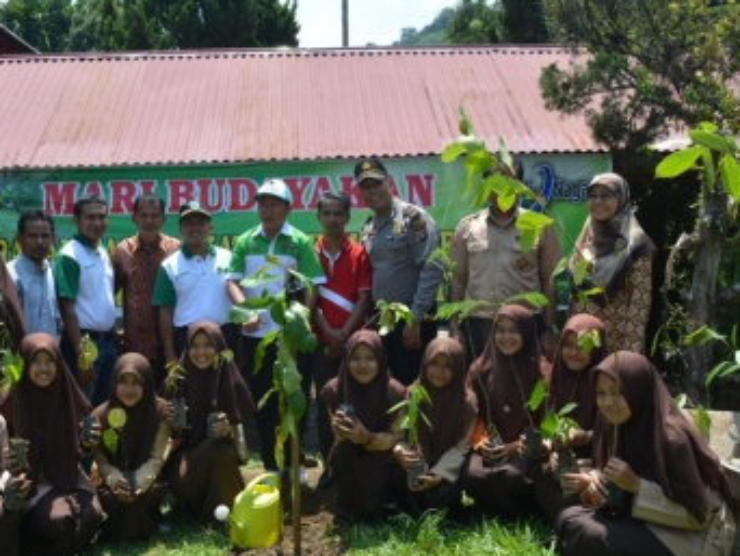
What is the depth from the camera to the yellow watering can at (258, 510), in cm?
446.5
